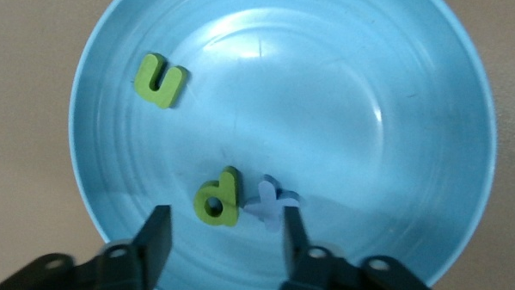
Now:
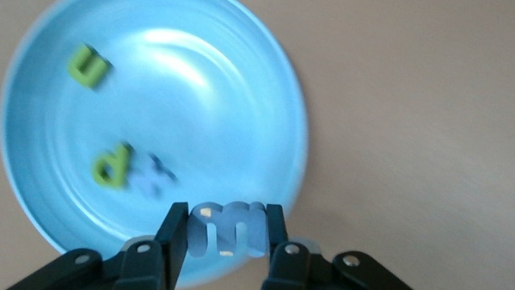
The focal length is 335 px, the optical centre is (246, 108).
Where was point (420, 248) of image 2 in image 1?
out of view
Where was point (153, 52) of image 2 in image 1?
[240, 43]
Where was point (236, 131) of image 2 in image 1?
[374, 125]
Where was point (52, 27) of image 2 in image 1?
[106, 40]
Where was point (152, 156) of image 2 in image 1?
[266, 177]
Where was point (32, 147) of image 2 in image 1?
[117, 193]
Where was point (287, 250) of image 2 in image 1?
on the gripper
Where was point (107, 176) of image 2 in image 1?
[214, 212]
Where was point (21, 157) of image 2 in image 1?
[108, 209]
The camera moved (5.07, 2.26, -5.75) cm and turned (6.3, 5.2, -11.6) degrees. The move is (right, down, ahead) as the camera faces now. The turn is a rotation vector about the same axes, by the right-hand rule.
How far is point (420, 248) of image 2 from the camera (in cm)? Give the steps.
In image 1: out of view, so can't triangulate
Depth by eye ≈ 22.5 cm
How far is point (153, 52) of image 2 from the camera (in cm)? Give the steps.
In image 1: (240, 43)
Lens distortion: small
Corrected for the turn = (240, 43) rotated by (-6.3, -5.2, 11.6) degrees = (219, 77)
Shift in x = 219 − 153 = 66 px
Pixels from centre = 219 − 246 = -27 px
Depth = (focal length × move right − pixels from centre × move ahead) ÷ shift = (335 × 5.07 − (-27) × (-5.75)) ÷ 66 = (1698.45 − 155.25) ÷ 66 = 1543.2 ÷ 66 = 23.4 cm
